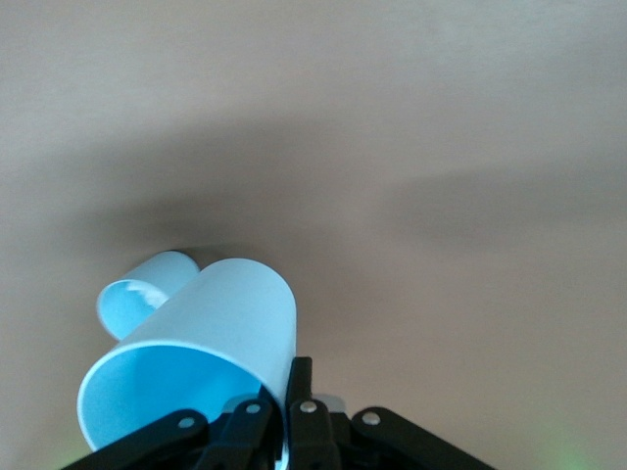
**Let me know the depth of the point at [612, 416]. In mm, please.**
That's 433 mm.

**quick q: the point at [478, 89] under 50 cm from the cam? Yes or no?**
yes

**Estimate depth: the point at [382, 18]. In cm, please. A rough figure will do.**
Looks like 31 cm.

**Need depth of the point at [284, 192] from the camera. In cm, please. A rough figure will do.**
Close to 37 cm.

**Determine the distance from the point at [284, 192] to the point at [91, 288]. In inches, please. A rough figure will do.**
10 in or so.

